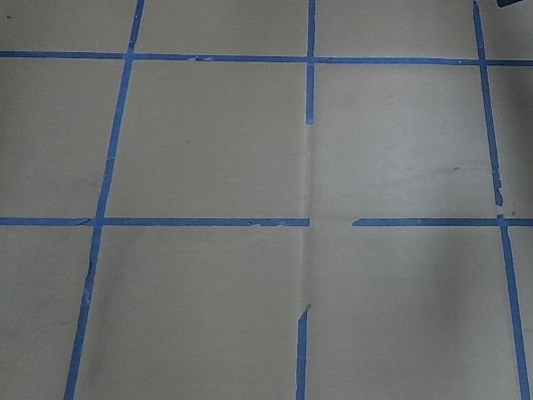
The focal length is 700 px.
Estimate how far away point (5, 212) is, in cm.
83.8
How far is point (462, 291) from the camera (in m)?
0.822
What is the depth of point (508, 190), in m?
0.887
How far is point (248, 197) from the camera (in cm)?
86.4
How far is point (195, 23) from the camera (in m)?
0.991
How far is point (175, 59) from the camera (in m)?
0.957
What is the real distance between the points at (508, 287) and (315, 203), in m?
0.252
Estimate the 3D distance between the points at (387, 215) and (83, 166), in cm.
38.5
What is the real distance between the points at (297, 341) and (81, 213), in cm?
30.3
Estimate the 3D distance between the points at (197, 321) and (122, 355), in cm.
8.5
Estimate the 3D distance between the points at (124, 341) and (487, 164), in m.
0.481
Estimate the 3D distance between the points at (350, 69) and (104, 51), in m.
0.337
